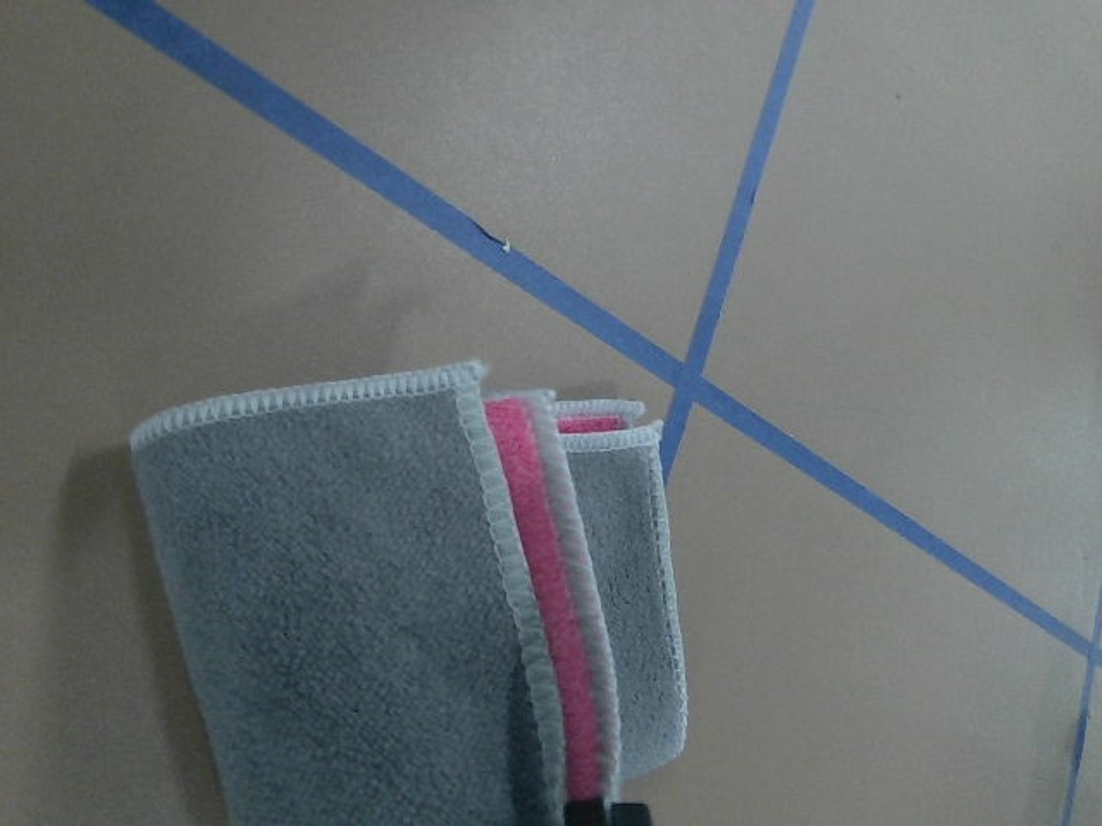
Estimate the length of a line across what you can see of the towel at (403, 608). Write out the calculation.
Real size ≈ 12.2 cm
Edge pixels: (181, 641), (620, 576)
Apparent size = sqrt((620 - 181)^2 + (641 - 576)^2) = 444 px
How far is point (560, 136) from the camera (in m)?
0.27
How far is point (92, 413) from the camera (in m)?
0.19
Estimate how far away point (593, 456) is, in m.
0.24
